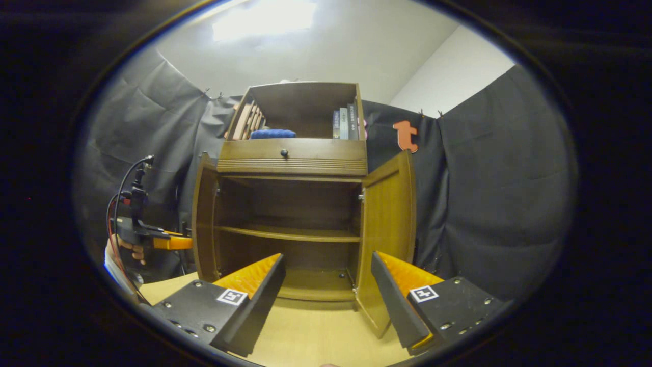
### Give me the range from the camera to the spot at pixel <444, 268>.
31.5 inches

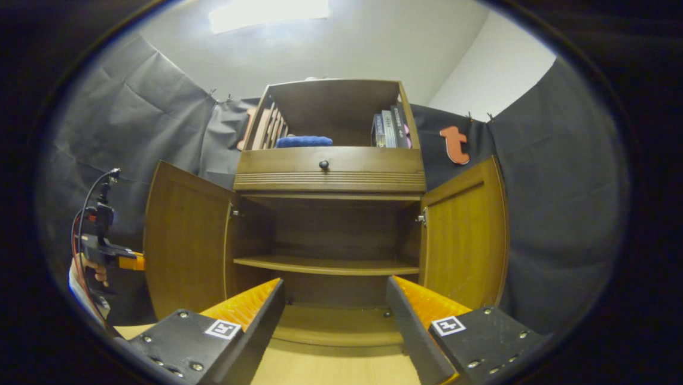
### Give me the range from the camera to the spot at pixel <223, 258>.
17.5 inches

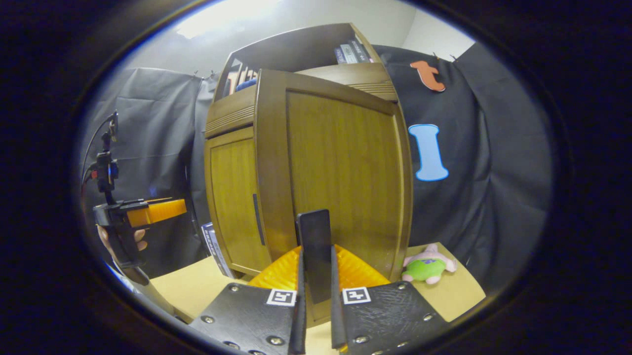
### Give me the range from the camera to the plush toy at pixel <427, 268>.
14.1 inches

